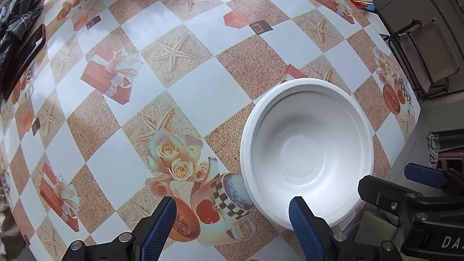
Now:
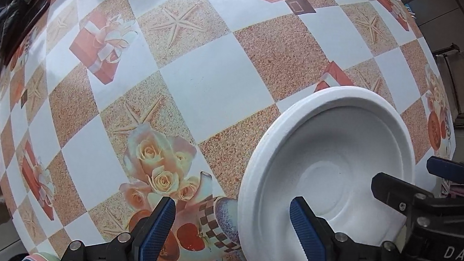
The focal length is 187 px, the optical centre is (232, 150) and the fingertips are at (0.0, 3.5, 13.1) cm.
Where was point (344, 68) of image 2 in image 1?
[299, 67]
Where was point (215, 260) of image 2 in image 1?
[230, 228]
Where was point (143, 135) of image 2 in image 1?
[161, 138]
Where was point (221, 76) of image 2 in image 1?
[212, 86]
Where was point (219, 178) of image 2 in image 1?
[222, 159]
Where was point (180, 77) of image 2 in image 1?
[183, 93]
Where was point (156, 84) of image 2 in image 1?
[166, 100]
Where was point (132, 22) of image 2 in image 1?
[136, 55]
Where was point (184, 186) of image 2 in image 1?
[198, 170]
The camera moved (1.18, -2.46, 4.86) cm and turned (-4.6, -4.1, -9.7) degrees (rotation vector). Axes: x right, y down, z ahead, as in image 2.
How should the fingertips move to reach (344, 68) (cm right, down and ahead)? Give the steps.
Match in image 1: (299, 67)
Lens distortion: too large to triangulate
Estimated depth ≈ 12.1 cm
Right of the camera ≈ 9.1 cm
Down from the camera ≈ -6.7 cm
From the fingertips = (right, down, depth) − fingertips = (9.1, -6.7, 12.1) − (0.0, 3.5, 13.1) = (9.1, -10.2, -1.0) cm
Between the fingers? no
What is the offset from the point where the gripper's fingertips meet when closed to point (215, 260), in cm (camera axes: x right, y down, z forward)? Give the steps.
Match in image 1: (230, 228)
Lens distortion: too large to triangulate
Estimated depth ≈ 12.9 cm
Right of the camera ≈ -1.4 cm
Down from the camera ≈ 8.6 cm
From the fingertips = (right, down, depth) − fingertips = (-1.4, 8.6, 12.9) − (0.0, 3.5, 13.1) = (-1.4, 5.1, -0.2) cm
Between the fingers? no
